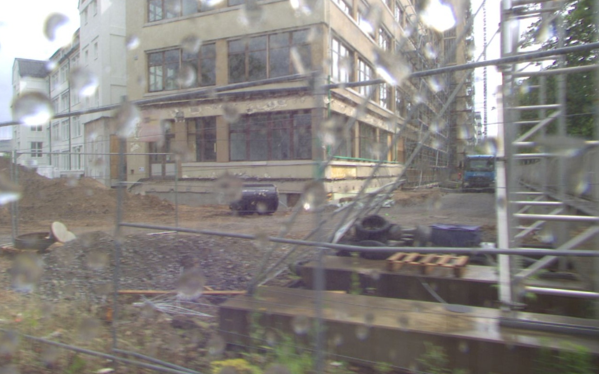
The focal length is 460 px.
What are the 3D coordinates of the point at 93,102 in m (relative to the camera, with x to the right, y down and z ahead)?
(-18.94, -7.47, 41.01)

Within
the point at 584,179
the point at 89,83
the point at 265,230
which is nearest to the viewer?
the point at 584,179

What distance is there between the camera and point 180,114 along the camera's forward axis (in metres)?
27.3

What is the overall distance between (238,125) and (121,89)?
17252 mm

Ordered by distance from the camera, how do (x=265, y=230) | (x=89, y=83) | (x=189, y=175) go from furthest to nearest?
(x=89, y=83) > (x=189, y=175) > (x=265, y=230)

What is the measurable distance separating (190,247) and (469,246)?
4115mm

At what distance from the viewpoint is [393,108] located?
40.3 metres

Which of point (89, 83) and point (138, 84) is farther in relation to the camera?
point (89, 83)

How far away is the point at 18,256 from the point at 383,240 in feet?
20.8

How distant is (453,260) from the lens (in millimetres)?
7133

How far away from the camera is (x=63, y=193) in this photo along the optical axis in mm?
16941

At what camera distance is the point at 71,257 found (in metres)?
7.29

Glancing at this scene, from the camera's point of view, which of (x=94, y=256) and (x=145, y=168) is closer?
(x=94, y=256)

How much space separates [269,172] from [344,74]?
37.3 ft

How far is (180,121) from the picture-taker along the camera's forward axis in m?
27.4

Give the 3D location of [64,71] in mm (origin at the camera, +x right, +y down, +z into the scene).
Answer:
(-35068, -16596, 66303)

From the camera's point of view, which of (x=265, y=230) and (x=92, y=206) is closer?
(x=265, y=230)

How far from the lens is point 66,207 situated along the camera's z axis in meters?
16.3

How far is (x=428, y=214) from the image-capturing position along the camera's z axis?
62.5 feet

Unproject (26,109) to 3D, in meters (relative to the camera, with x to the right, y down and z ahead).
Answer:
(-45.03, -12.25, 73.05)

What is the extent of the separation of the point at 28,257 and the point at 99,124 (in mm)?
35916

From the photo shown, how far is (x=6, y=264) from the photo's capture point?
7636 mm

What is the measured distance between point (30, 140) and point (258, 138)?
60.4 m
